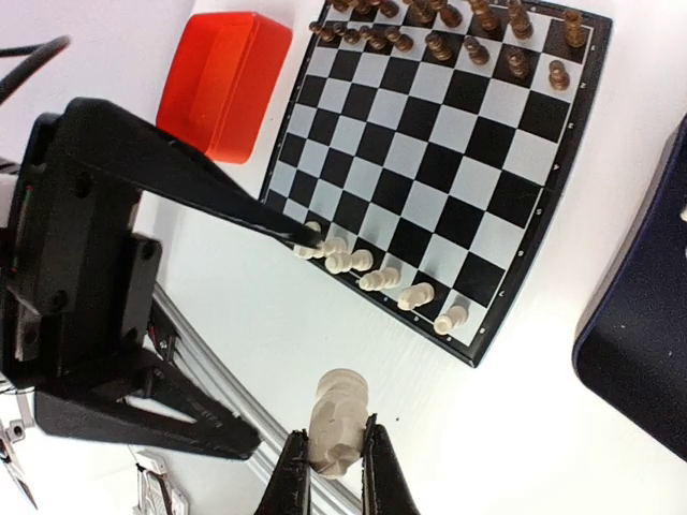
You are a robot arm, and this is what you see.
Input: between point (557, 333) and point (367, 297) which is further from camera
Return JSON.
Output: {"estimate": "point (367, 297)"}
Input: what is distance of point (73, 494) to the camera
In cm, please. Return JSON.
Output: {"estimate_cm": 123.5}
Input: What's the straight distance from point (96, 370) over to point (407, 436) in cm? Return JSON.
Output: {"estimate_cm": 28.2}
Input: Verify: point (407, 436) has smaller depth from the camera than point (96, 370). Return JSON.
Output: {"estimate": false}
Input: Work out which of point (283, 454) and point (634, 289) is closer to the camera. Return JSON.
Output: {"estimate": "point (283, 454)"}
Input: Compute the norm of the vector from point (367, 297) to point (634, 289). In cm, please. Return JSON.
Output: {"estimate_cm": 21.5}
